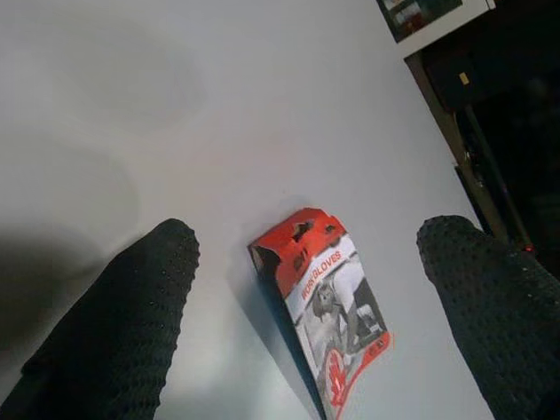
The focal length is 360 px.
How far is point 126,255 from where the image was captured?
0.075 meters

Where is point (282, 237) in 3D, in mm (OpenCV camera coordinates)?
(1, 13, 163)

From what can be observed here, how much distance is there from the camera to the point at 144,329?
2.61 inches

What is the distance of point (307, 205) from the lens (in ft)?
0.708

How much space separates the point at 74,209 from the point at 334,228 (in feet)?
0.408

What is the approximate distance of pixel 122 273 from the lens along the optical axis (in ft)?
0.230

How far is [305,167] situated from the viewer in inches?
8.80

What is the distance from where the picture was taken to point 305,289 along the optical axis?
16.5cm

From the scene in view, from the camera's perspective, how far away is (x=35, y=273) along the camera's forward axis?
91mm

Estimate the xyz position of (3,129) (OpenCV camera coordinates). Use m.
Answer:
(-0.074, -0.022, 0.096)

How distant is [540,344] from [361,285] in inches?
5.90

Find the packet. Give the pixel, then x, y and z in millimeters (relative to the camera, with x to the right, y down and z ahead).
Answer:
(326,305), at (23, 48, 179)

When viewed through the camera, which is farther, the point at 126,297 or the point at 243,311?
the point at 243,311

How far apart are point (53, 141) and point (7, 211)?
0.025 meters

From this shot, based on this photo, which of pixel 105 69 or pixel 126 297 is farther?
pixel 105 69

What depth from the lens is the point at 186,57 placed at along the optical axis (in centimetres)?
16.2

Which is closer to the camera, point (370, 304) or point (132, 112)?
point (132, 112)
